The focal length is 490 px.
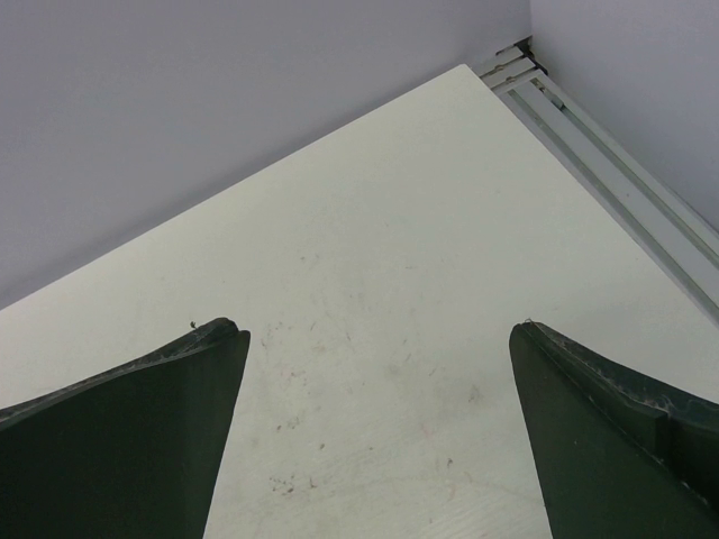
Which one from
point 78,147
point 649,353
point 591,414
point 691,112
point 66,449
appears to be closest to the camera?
point 66,449

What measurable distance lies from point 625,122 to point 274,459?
465 mm

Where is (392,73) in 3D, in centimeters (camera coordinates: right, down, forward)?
(4.1, -24.0, 59.5)

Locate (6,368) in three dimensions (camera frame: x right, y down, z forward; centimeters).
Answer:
(-41.5, 11.7, 59.2)

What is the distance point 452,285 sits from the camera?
440mm

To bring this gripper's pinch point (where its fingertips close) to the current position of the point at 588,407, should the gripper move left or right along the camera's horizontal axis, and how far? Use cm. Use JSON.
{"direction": "right", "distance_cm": 3.8}

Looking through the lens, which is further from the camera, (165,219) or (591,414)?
(165,219)

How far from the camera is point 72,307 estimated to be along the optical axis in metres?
0.611

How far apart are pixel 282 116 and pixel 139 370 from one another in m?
0.536

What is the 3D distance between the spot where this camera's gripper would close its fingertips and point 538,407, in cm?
5.2

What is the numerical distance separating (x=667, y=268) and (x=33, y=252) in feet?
2.319

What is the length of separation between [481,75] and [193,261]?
415 mm

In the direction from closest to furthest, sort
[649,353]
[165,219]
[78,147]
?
[649,353] → [78,147] → [165,219]

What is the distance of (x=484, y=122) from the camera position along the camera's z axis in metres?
0.537

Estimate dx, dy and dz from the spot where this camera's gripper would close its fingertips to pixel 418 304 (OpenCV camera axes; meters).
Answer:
(0.049, 0.014, 0.293)

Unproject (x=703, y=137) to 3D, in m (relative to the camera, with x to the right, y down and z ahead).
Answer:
(0.285, -0.109, 0.384)

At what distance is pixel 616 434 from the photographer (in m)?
0.080

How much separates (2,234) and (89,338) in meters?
0.170

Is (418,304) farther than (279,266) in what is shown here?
No

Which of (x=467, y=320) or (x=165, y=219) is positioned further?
(x=165, y=219)

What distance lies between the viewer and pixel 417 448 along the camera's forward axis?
37.3 cm

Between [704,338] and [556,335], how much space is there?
29.9 centimetres

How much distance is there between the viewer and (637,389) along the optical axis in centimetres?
8.5

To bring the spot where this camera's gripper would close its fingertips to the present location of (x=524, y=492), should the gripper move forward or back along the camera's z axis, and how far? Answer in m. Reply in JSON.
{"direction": "forward", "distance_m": 0.182}

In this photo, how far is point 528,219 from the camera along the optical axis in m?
0.449

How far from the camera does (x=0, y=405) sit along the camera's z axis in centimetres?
56.1

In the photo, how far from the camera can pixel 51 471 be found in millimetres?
65
